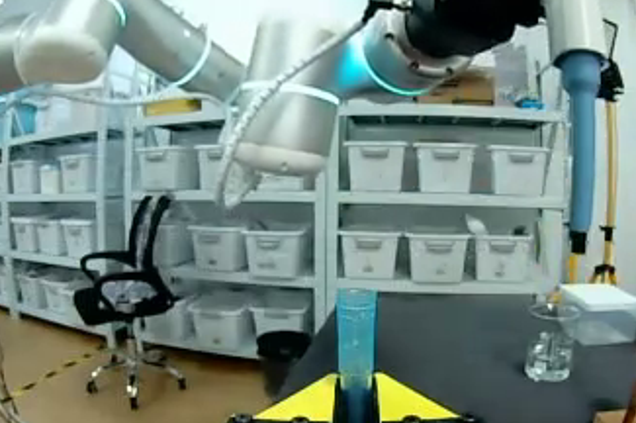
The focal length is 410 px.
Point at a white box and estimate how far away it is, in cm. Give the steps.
Position in the image: (443, 161)
Edge pixels: (419, 168), (470, 168)
Span in the image = 470 − 419 = 51 px
Real span ≈ 24.0 cm
Depth = focal length × real span / span in the image = 410 × 24.0 / 51 = 192.9 cm
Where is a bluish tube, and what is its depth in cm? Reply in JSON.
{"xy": [578, 65], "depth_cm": 15.0}
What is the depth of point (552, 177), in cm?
203.9
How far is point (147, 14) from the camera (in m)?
0.477
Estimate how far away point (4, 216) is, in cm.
228.7
